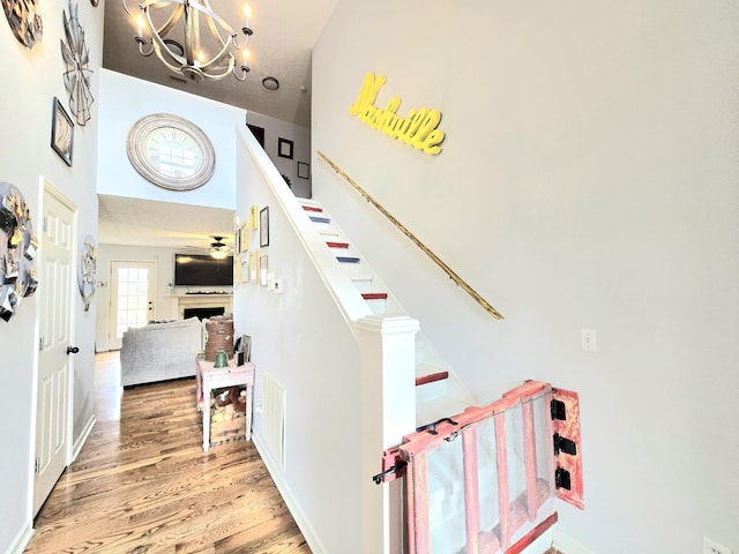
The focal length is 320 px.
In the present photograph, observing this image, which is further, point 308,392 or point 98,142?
point 98,142

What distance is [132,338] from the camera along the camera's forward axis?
446 centimetres

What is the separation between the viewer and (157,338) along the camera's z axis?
4.64 metres

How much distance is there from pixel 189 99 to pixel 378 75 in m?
2.35

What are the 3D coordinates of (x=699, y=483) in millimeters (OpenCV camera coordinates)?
(1321, 826, 1271)

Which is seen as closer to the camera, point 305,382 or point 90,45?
point 305,382

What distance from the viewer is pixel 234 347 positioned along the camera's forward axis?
3402 mm

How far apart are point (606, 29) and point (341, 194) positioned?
2.76 metres

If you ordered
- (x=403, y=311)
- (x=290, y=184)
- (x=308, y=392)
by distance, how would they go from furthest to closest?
(x=290, y=184) → (x=403, y=311) → (x=308, y=392)

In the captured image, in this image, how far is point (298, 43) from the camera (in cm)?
453

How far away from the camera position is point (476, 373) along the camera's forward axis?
211 centimetres

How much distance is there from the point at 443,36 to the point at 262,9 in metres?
2.75

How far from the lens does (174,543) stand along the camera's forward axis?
1769 mm

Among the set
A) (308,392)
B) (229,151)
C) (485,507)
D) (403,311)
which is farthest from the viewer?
(229,151)

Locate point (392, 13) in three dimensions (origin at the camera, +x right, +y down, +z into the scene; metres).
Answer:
(0.22, -2.55, 3.06)

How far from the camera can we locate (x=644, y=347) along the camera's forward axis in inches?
55.4

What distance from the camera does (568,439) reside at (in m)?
1.64

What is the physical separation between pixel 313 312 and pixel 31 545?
2.03 m

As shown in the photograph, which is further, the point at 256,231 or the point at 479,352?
the point at 256,231

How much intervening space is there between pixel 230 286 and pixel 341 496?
8.20 meters

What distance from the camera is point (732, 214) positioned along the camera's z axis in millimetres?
1192

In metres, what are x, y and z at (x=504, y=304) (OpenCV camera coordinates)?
(0.83, 0.17, 1.96)

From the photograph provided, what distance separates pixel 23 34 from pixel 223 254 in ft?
17.1
